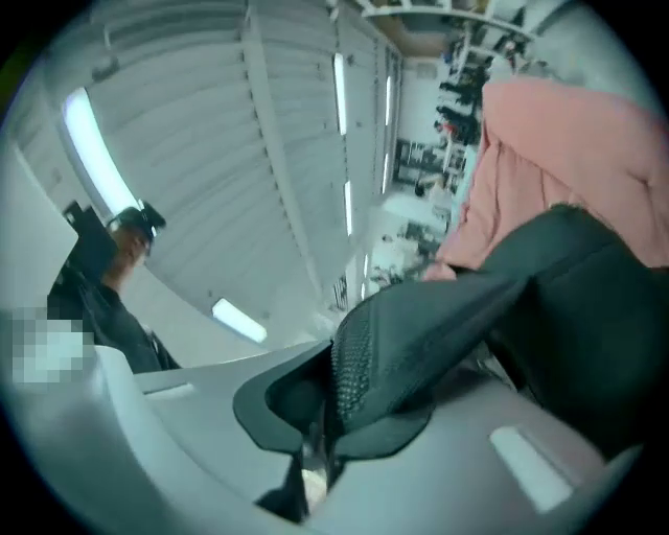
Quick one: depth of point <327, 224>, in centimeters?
Around 372.4 cm
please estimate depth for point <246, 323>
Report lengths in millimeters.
Around 2002 mm
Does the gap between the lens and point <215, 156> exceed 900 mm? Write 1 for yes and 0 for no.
1
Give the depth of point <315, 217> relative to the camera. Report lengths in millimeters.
Around 3226 mm
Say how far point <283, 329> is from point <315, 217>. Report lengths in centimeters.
Around 280.2 cm
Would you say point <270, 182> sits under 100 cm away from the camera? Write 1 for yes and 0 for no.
0
